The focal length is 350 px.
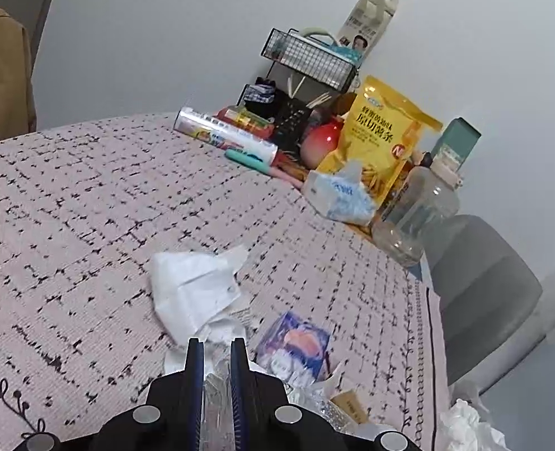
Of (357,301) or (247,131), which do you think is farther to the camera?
(247,131)

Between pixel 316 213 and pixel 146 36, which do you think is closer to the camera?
pixel 316 213

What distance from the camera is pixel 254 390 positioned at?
0.086 meters

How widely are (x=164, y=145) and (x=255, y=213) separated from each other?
0.202m

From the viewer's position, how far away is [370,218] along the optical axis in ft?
2.260

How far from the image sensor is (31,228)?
10.23 inches

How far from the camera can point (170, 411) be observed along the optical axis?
0.073 m

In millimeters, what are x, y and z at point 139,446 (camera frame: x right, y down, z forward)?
(-28, 48, 58)

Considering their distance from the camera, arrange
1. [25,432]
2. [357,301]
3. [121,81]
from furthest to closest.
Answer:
[121,81] > [357,301] > [25,432]

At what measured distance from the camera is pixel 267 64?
106.3 centimetres

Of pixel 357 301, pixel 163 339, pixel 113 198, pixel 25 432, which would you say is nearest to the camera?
pixel 25 432

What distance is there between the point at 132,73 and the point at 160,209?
110.5 centimetres

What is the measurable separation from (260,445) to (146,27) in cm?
143.6

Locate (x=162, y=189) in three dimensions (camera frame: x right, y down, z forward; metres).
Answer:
(-0.148, -0.048, 0.429)

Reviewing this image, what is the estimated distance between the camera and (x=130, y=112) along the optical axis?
49.80 inches

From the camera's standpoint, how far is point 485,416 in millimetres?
894

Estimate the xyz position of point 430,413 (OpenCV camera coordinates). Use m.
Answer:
(0.196, 0.215, 0.341)

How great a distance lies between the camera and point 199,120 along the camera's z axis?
2.014ft

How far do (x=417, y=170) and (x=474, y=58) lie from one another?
0.600m

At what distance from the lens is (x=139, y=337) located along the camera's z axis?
0.778 ft

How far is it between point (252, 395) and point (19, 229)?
28.4 centimetres

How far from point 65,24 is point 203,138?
4.242 ft
